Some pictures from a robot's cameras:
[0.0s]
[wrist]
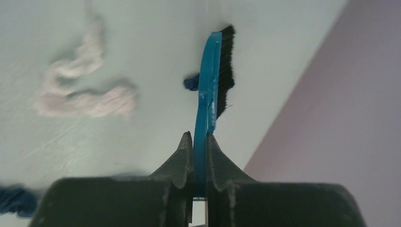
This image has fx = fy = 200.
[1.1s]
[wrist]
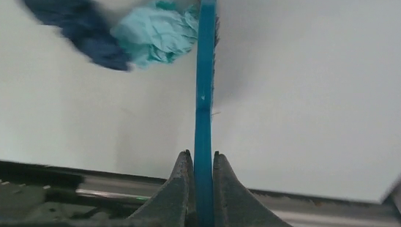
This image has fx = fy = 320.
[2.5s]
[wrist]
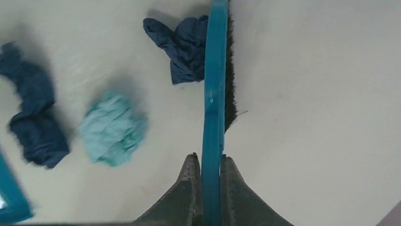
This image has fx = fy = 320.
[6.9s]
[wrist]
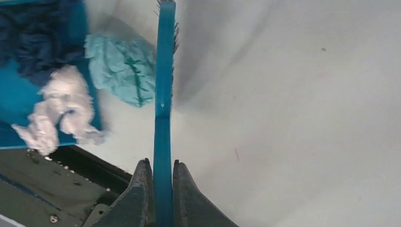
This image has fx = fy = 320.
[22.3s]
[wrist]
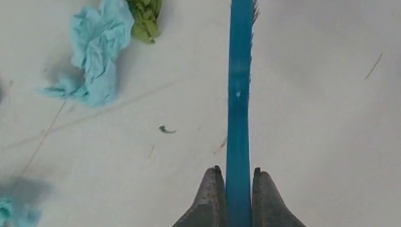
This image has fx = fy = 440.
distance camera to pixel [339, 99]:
13.8 inches
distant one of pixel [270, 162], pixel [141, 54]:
pixel [270, 162]
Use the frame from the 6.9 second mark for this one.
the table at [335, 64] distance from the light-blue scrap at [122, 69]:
6.0 inches
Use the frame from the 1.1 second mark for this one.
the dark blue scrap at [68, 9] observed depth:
8.3 inches
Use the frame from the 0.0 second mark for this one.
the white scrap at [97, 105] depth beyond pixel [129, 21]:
1.4 inches
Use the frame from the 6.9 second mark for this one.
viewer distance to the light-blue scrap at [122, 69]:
9.3 inches
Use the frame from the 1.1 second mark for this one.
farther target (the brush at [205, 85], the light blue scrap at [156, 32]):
the light blue scrap
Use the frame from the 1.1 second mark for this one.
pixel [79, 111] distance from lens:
10.7 inches
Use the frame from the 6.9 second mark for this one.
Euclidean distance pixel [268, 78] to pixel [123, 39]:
4.4 inches
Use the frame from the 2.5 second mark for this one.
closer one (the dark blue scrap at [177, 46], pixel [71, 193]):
the dark blue scrap at [177, 46]
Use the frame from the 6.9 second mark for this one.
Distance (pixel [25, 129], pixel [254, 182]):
8.2 inches
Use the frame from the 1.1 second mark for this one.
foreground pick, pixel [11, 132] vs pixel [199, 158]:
pixel [199, 158]
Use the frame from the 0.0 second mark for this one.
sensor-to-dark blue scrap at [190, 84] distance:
8.7 inches
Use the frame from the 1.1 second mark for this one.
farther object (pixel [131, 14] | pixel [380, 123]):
pixel [380, 123]
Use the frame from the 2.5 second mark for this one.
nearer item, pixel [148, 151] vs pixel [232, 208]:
pixel [232, 208]
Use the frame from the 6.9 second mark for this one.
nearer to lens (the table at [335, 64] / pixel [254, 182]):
the table at [335, 64]
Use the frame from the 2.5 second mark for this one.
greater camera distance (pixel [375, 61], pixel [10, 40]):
pixel [375, 61]
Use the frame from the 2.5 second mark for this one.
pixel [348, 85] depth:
10.1 inches
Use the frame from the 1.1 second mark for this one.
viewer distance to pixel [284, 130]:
11.2 inches
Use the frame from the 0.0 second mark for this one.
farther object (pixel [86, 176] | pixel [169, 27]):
pixel [86, 176]
